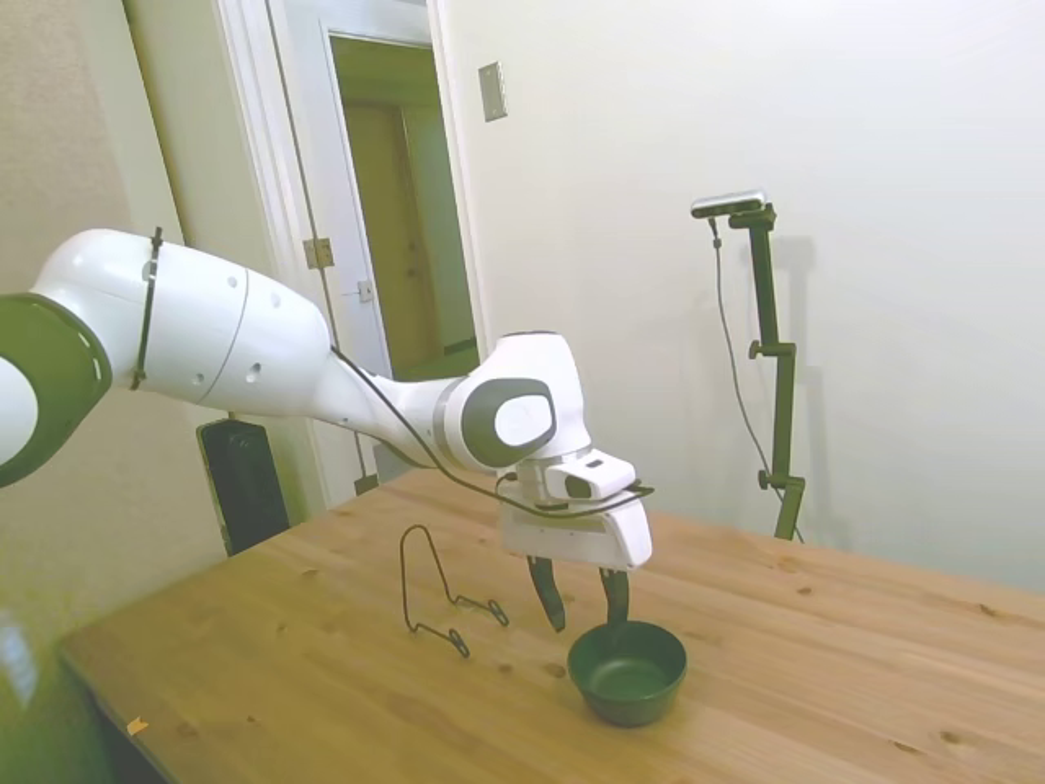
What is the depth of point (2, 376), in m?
0.334
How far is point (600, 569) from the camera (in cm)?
68.8
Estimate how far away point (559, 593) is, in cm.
76.3
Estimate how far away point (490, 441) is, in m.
0.598
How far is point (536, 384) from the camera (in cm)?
63.5
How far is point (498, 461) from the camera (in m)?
0.610
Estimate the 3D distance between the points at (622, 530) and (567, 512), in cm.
7.5
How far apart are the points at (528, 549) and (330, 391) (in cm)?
30.1
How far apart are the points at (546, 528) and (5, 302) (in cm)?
52.1
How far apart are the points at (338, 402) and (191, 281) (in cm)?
20.6
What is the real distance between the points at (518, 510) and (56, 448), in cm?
47.7
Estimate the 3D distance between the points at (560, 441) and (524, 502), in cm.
10.6
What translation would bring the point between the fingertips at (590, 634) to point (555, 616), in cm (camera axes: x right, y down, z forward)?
-3.8, -1.3, 2.1
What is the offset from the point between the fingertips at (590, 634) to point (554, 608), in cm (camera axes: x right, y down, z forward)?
-4.0, -2.3, 2.0
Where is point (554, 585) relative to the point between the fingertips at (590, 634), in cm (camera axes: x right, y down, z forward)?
-4.0, -4.9, 2.2
